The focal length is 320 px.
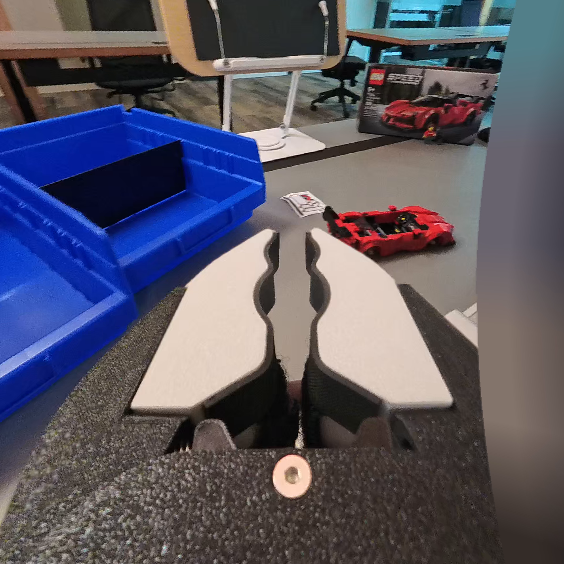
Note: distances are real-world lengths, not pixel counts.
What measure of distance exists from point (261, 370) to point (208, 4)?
0.590 metres

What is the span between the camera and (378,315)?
8.4 cm

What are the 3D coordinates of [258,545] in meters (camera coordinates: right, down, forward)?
(-0.003, 0.035, 0.046)

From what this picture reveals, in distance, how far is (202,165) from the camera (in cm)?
43.7

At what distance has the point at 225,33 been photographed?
18.74 inches

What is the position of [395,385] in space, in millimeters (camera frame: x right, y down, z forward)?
(24, 21, 68)

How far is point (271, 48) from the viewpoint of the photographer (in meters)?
0.517

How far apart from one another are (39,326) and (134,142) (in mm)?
337

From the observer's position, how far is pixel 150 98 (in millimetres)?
3362

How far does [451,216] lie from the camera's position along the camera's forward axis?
0.462 metres

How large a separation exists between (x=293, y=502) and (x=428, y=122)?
2.669ft

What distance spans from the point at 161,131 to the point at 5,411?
0.385 meters

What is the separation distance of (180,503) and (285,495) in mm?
16

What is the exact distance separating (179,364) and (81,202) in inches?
14.90

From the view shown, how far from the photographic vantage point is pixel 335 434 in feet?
0.764

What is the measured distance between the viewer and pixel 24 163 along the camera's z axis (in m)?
0.421

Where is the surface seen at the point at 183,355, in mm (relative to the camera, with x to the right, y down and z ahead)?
(-23, 16, 77)

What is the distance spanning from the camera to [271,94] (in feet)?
12.571
